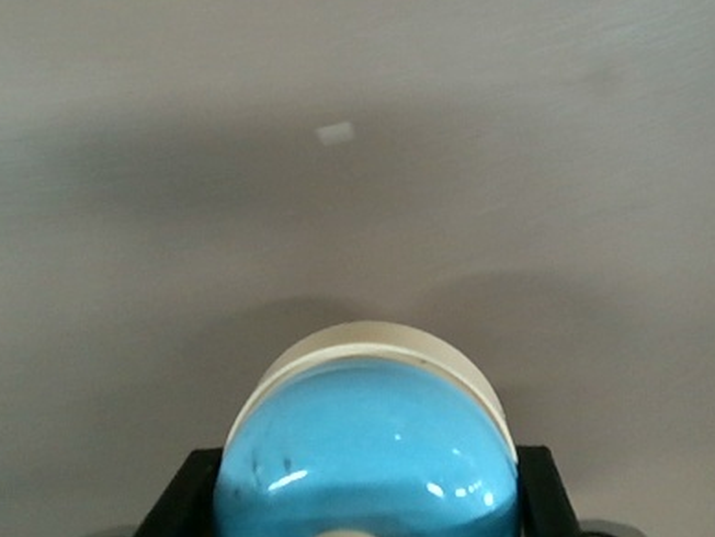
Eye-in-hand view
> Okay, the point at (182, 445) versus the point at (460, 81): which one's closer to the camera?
the point at (460, 81)
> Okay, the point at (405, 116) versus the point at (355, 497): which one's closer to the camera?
the point at (355, 497)
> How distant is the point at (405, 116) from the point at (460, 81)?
0.017 metres
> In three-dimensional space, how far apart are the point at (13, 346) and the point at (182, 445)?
0.055 metres
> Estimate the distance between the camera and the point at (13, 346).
0.209 metres
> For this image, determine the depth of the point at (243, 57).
0.185 metres
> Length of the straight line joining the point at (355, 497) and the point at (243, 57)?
0.116 metres
